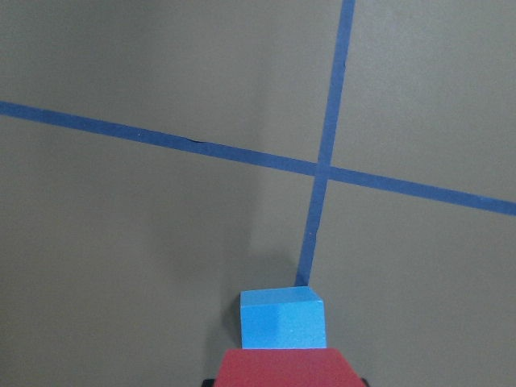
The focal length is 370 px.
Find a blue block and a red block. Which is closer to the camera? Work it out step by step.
Blue block: pixel (282, 318), depth ~ 22.2 cm
Red block: pixel (321, 367), depth ~ 14.6 cm
Comparison: 14.6 < 22.2
Closer: red block
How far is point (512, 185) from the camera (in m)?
0.285
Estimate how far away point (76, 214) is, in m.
0.266
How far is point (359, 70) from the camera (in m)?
0.283
